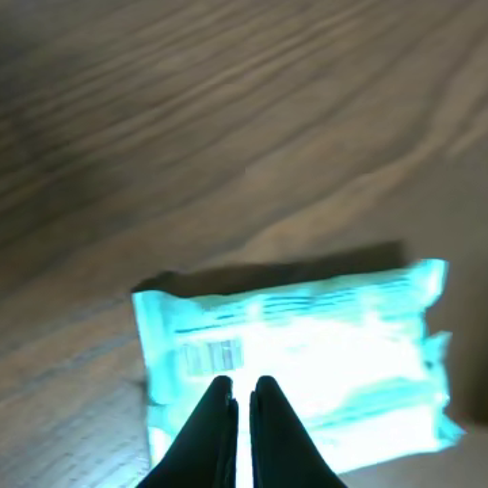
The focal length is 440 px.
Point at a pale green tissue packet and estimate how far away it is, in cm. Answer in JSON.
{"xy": [304, 358], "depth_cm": 16.6}
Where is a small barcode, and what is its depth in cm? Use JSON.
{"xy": [216, 355], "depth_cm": 15.9}
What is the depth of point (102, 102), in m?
0.17
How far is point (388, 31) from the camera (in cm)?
22.0
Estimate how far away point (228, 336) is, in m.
0.16
